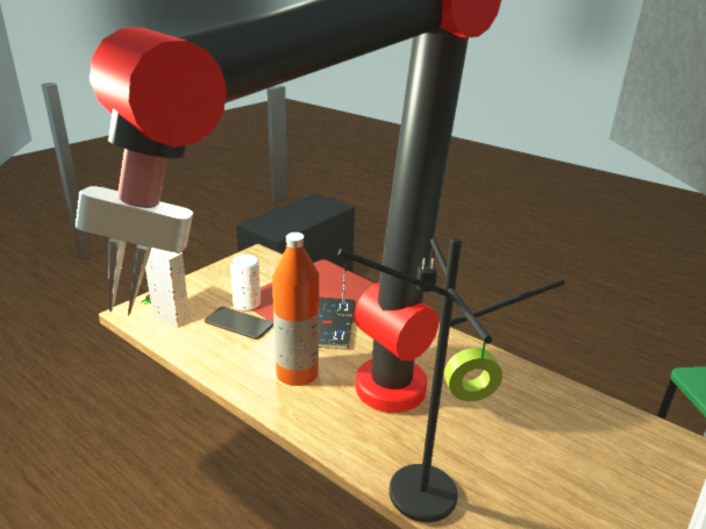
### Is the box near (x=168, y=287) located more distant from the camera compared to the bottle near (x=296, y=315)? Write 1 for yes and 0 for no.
1

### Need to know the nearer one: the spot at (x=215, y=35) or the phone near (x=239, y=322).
It's the spot at (x=215, y=35).

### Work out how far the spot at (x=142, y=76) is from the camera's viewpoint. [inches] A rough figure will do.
Somewhere near 23 inches.

